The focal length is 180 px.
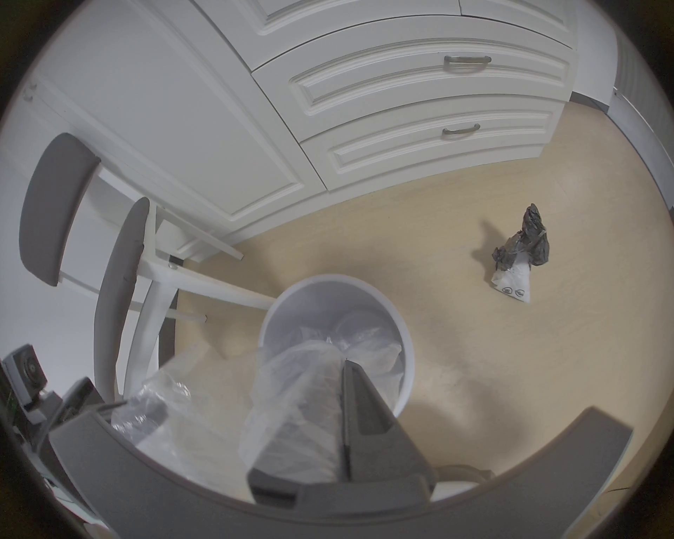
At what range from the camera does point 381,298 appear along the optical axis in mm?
218

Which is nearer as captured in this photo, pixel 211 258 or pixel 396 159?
pixel 396 159

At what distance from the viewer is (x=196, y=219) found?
525mm

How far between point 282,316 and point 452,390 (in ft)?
1.326

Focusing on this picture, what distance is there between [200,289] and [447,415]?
1.841 feet

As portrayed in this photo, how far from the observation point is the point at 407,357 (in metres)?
0.181

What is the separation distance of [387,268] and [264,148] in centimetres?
42.7

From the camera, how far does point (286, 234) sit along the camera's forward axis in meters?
0.642

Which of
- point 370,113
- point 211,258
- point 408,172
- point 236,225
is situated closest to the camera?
point 370,113

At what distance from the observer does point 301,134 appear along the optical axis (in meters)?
0.341

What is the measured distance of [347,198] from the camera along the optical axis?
1.889ft

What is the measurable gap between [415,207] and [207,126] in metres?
0.567

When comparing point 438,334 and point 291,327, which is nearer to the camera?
point 291,327

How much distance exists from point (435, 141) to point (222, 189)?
596mm

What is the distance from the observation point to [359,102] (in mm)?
285

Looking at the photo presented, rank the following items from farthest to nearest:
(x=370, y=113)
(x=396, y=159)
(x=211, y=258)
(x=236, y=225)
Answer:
(x=211, y=258) → (x=236, y=225) → (x=396, y=159) → (x=370, y=113)

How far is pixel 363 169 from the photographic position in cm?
45.8

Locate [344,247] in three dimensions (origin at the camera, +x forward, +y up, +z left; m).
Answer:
(0.539, 0.067, -0.022)

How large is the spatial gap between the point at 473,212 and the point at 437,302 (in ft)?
0.920

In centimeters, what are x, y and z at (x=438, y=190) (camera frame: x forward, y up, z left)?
(48.2, 24.1, -30.8)

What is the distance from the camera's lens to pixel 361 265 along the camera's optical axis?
1.646ft

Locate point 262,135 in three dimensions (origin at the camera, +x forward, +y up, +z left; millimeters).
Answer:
(327, 297, 164)
